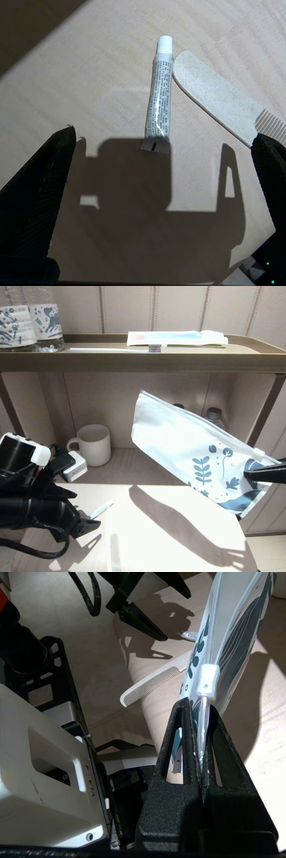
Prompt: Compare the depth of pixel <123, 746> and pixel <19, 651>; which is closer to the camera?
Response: pixel <19, 651>

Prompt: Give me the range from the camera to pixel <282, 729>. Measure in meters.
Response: 0.308 m

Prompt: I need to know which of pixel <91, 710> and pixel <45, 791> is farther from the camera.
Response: pixel <91, 710>

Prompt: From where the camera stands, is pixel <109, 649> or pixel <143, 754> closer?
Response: pixel <143, 754>

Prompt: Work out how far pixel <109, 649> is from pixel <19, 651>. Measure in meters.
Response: 1.092 m

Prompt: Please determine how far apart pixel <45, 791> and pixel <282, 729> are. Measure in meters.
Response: 0.297 m

